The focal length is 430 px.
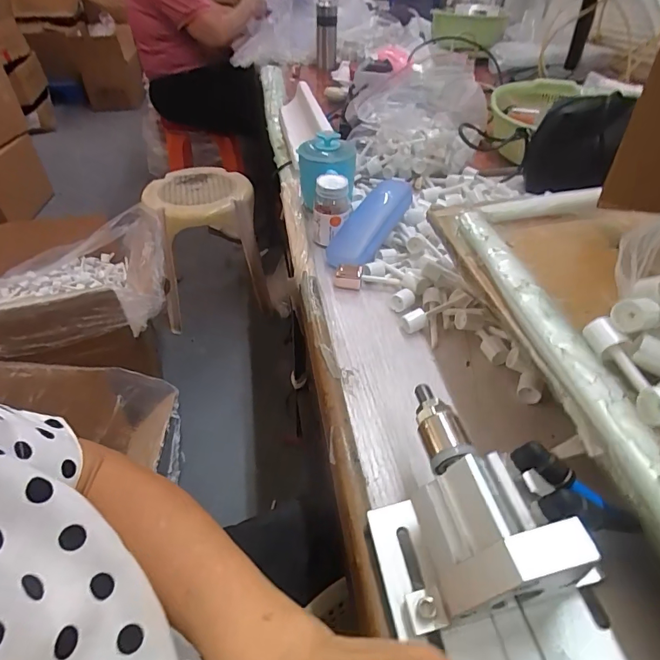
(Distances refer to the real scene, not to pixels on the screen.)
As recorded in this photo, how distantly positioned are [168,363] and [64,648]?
1.210 meters

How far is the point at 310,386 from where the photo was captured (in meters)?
0.977

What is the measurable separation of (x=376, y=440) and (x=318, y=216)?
0.962 feet

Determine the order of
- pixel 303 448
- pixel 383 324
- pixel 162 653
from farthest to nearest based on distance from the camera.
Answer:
pixel 303 448
pixel 383 324
pixel 162 653

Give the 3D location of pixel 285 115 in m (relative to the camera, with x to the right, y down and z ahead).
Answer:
(-0.107, -0.520, 1.048)

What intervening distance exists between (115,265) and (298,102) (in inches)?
25.17

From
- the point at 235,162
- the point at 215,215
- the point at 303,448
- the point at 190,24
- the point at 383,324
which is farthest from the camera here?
the point at 235,162

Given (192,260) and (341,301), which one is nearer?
(341,301)

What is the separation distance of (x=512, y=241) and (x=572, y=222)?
0.067m

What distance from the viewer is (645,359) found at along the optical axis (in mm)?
265

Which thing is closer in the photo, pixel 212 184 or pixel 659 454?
pixel 659 454

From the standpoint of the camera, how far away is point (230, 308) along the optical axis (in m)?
1.572

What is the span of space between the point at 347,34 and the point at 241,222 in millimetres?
772

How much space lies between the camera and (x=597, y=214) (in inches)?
15.75

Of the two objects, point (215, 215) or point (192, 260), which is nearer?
point (215, 215)

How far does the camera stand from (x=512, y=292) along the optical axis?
0.320m

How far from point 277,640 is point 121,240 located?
3.830 feet

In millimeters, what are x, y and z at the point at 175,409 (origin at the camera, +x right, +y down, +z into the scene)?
(-253, 129, 708)

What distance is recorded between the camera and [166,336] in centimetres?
143.3

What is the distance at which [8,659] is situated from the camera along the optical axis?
0.152 m

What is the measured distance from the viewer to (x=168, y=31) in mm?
1583

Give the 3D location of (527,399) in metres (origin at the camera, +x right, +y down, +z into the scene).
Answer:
(0.177, 0.062, 0.387)

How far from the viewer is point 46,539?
184 millimetres
